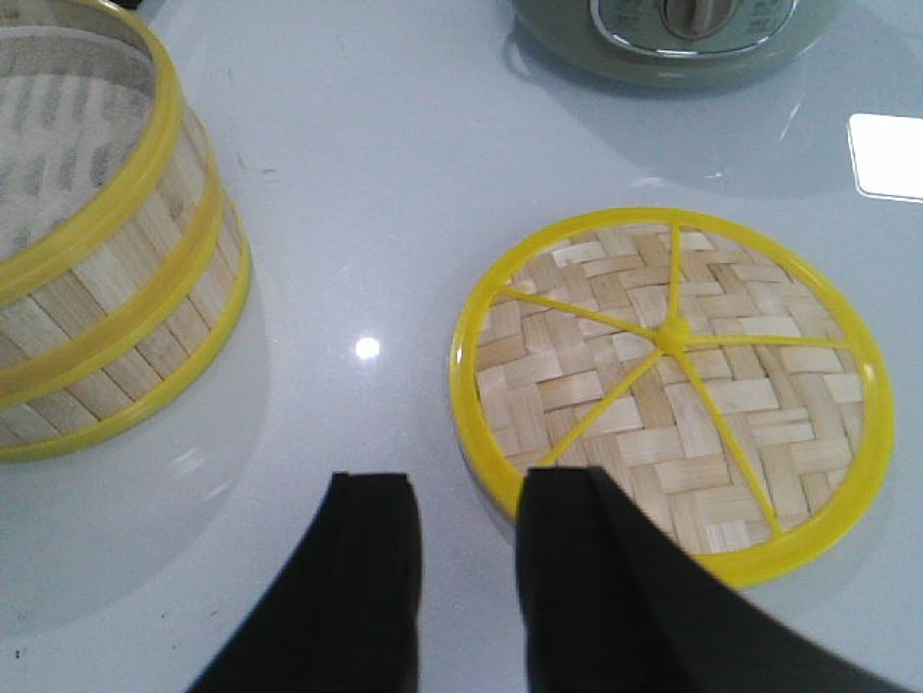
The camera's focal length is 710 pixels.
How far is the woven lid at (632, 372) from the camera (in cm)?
34.4
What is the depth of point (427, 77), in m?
0.53
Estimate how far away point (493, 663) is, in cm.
31.1
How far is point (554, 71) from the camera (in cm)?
52.5
